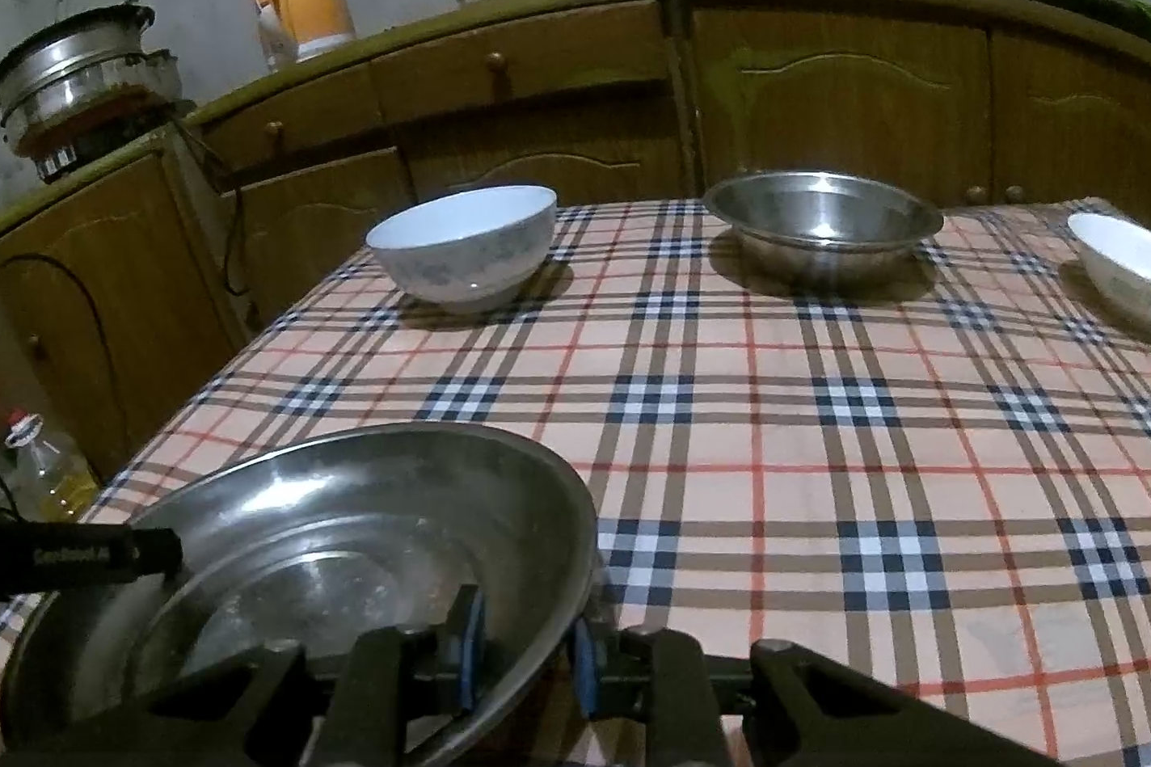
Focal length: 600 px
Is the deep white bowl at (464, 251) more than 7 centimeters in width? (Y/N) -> Y
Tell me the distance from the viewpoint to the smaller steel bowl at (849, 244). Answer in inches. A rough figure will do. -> Approx. 12 inches
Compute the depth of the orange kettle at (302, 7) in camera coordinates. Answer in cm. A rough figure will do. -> Approx. 71 centimeters
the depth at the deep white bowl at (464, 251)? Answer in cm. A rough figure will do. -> Approx. 33 centimeters
